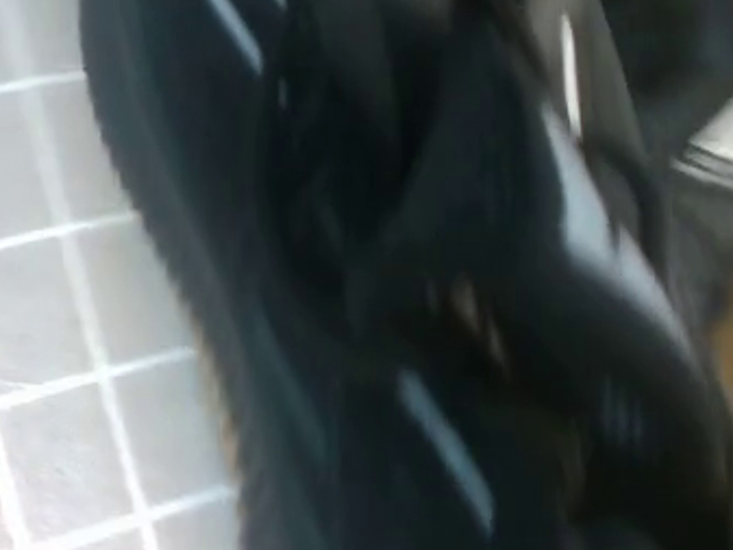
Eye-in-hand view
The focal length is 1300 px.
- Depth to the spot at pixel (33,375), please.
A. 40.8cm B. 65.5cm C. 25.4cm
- A
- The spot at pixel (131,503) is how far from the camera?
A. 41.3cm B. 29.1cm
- A
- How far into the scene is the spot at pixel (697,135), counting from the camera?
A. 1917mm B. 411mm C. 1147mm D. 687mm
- B
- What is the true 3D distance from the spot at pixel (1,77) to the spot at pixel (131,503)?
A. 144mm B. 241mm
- A
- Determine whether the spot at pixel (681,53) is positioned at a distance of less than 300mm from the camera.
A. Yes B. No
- B
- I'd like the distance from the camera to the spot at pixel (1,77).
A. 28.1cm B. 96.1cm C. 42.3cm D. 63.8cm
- C
